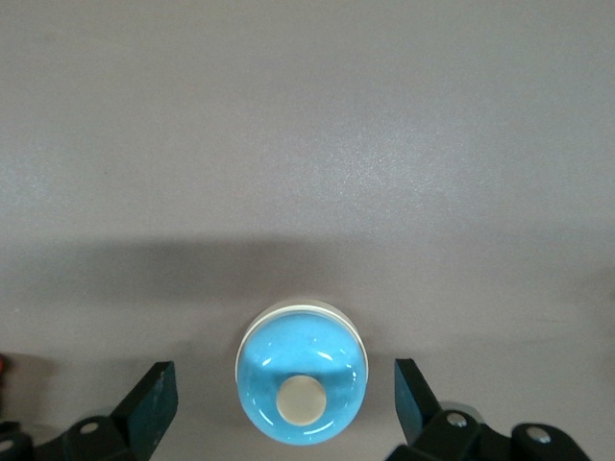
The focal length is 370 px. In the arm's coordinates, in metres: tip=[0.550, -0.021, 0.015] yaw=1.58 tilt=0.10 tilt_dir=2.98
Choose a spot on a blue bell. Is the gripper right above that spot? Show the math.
Blue bell: at (300, 358)
Spot straight below the gripper: (285, 367)
Error right in the image ≈ 0.007 m
Error up in the image ≈ 0.011 m
Image right, in the arm's axes = (cos(yaw), sin(yaw)) = (cos(1.58), sin(1.58)) = (-0.009, 1.000)
Image up, in the arm's axes = (-sin(yaw), cos(yaw)) = (-1.000, -0.009)
Move = error right × image right + error up × image up = 0.007 × (-0.009, 1.000) + 0.011 × (-1.000, -0.009) = (-0.011, 0.007) m
New position = tip + move = (0.550, -0.021) + (-0.011, 0.007) = (0.539, -0.014) m
Distance to move = √((-0.011)² + 0.007²) = 0.013 m
Lined up (within 0.02 m)? 0.013 < 0.02, so yes
